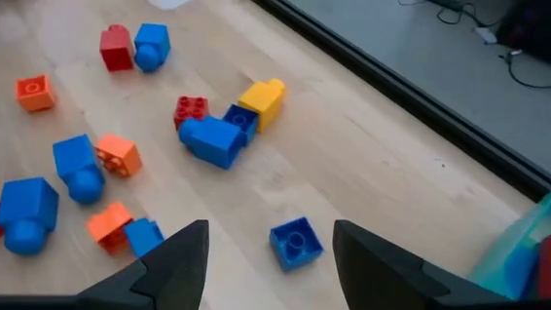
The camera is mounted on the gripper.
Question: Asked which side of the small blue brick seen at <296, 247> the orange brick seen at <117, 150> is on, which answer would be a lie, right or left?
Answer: Right.

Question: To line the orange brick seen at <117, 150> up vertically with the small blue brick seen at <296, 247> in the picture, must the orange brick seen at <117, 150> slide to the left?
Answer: No.

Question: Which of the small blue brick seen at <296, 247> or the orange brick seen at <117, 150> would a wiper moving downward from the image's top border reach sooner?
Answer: The orange brick.

